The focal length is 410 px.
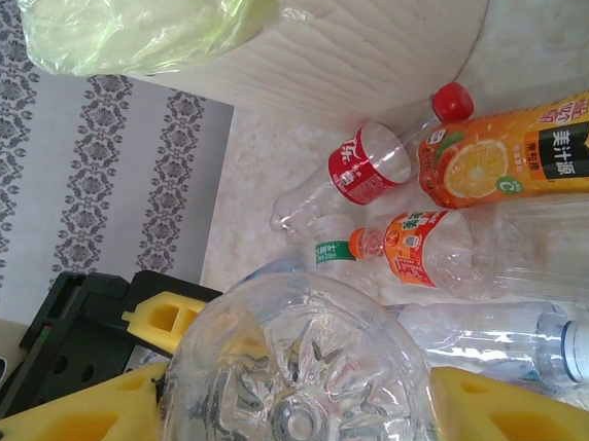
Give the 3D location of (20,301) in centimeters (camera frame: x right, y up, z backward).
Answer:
(-44.8, -13.3, -66.2)

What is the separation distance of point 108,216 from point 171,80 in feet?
1.617

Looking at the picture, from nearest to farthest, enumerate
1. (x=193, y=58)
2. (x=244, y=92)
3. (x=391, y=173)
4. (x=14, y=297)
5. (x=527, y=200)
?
(x=527, y=200) < (x=193, y=58) < (x=244, y=92) < (x=391, y=173) < (x=14, y=297)

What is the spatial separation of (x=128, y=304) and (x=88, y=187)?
617mm

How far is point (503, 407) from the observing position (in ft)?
0.224

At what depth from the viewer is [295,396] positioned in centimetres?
8.3

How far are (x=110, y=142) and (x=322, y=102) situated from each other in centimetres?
51.2

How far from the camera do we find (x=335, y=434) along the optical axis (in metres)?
0.080

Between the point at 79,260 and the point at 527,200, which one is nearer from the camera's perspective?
the point at 527,200

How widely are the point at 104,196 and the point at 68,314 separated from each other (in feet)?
2.011

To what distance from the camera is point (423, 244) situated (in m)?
0.279

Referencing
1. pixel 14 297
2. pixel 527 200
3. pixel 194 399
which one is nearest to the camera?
pixel 194 399

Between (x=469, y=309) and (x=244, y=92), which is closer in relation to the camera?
(x=469, y=309)

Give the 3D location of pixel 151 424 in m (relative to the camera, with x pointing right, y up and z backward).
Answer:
(-0.026, -0.038, -0.074)

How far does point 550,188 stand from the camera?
0.751 feet

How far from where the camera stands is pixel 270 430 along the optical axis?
0.264ft

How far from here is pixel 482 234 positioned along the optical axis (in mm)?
253

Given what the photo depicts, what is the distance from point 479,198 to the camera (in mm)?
268

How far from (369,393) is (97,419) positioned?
5.2cm

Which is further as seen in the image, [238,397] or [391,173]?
[391,173]

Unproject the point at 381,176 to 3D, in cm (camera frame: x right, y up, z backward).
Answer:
(7.4, 3.7, -34.2)

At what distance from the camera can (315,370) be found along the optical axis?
0.280 feet

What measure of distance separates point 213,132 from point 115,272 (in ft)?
1.064
